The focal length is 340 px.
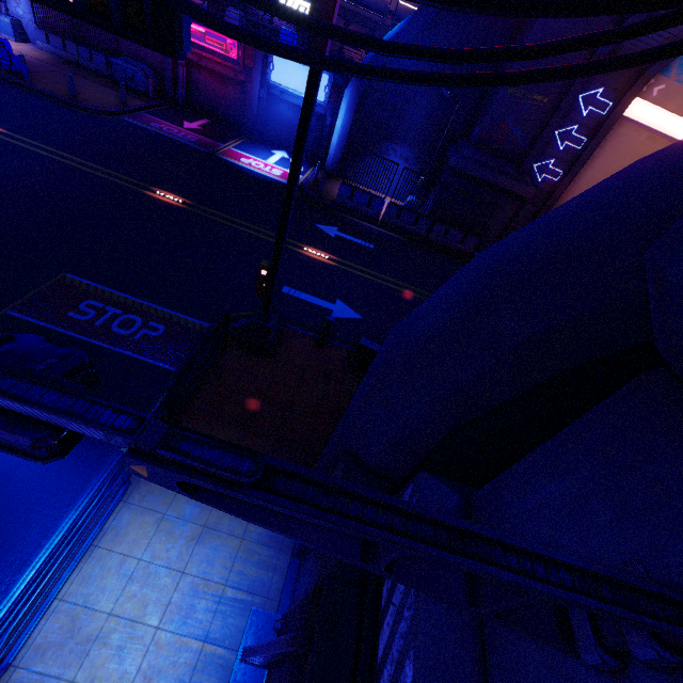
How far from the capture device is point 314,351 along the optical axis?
9.83 meters

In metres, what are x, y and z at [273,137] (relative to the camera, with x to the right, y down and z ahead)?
(-4.48, -13.50, 22.56)

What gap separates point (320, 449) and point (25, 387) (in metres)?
6.99

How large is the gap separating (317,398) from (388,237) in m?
11.5

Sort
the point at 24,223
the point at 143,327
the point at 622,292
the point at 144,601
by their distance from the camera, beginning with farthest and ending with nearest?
the point at 24,223 > the point at 143,327 > the point at 144,601 > the point at 622,292

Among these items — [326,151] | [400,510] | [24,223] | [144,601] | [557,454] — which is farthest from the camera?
[326,151]

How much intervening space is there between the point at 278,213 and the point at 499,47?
13.5 metres

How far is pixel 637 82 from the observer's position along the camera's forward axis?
13.6 m

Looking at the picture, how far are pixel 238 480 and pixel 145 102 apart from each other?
25.8m

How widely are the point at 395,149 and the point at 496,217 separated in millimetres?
6981

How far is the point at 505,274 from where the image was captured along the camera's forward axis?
3.11 meters

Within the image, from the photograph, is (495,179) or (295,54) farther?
(495,179)

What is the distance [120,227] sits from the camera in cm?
1137

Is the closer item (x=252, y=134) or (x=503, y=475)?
(x=503, y=475)

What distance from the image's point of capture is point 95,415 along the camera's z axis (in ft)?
3.77

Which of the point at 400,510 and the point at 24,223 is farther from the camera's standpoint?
the point at 24,223

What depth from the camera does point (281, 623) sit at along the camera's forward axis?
16.9ft

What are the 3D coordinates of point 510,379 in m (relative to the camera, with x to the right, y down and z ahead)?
(1.56, 0.35, 3.15)

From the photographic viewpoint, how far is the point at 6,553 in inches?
203

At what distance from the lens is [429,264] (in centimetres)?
1670

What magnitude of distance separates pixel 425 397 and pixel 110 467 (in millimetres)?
4744

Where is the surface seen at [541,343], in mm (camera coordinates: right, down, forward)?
(1664, 13, 2840)

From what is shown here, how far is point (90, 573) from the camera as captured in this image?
16.8ft
